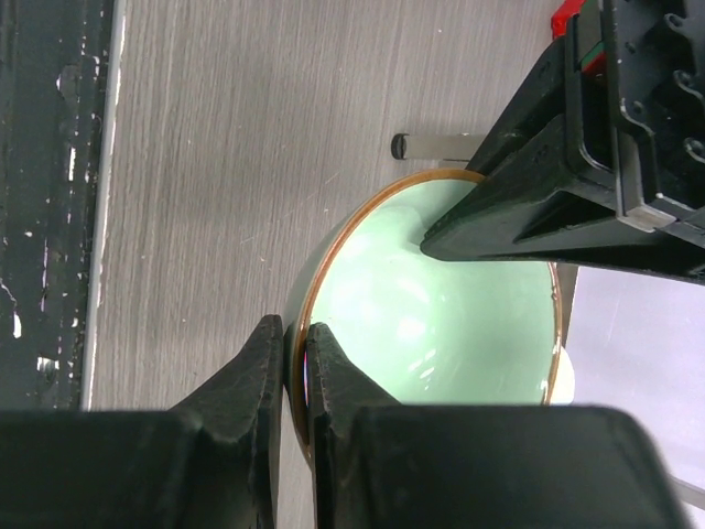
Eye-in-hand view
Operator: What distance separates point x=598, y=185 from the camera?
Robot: Approx. 4.7 inches
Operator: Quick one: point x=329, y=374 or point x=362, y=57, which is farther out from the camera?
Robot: Point x=362, y=57
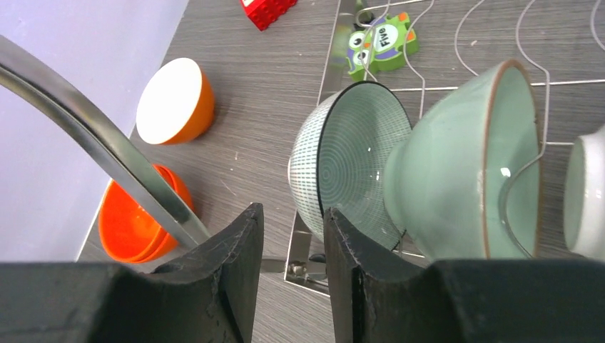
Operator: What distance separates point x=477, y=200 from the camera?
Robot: Approx. 4.4 inches
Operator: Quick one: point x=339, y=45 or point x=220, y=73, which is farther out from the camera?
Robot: Point x=220, y=73
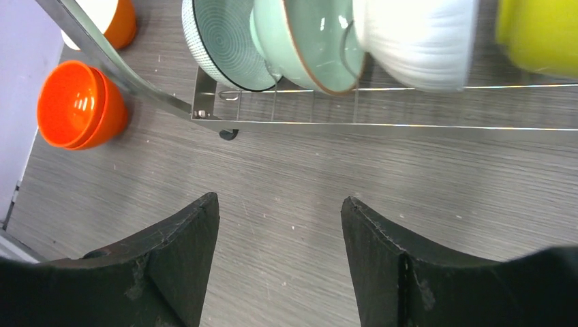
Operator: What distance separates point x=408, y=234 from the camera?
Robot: Approx. 3.7 inches
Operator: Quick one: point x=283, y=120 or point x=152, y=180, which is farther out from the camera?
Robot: Point x=152, y=180
